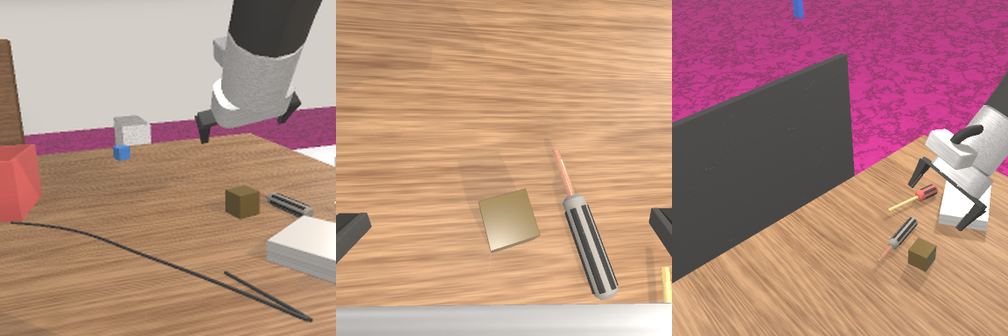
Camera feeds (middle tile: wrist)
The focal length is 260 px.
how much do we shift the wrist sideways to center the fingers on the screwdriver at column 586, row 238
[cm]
4.4 centimetres to the right
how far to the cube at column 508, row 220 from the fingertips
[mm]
82 millimetres
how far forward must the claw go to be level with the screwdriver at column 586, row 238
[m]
0.076 metres
